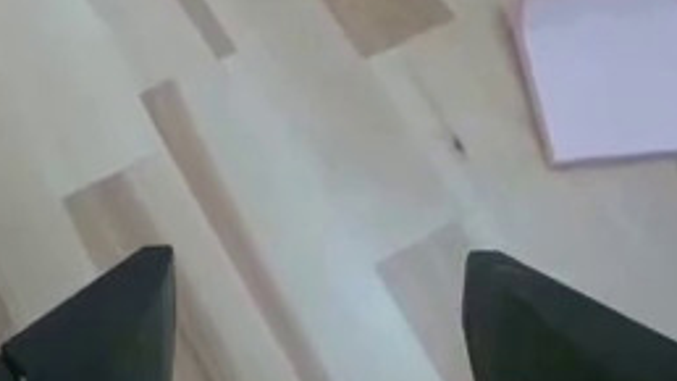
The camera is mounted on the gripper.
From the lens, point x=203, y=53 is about 333 mm away.
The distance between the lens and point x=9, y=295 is 282 mm.
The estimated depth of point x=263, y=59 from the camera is 336 mm.
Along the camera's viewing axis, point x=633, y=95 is 352 mm out.
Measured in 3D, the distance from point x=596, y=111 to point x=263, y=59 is 133 mm.
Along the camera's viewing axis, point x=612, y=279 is 326 mm out.
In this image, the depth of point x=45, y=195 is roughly 298 mm.
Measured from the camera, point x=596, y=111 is 347 mm away.
